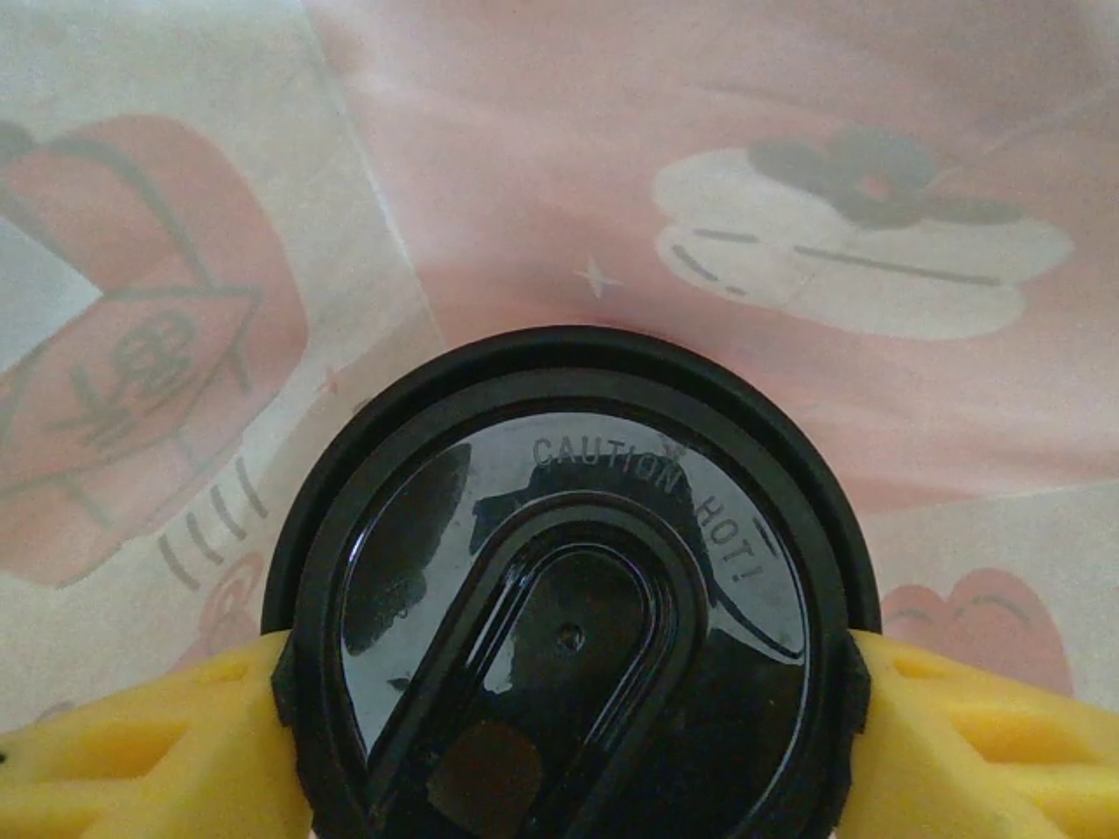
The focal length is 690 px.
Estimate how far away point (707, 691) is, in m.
0.087
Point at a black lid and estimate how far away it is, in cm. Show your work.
Location: (569, 581)
Endpoints: (270, 582), (873, 582)
Size in the image = 873 - 270 = 603 px
Actual size ≈ 8.2 cm
Distance from the camera = focal length × actual size / size in the image = 690 × 8.2 / 603 = 9.4 cm
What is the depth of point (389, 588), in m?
0.089
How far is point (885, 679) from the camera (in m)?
0.076
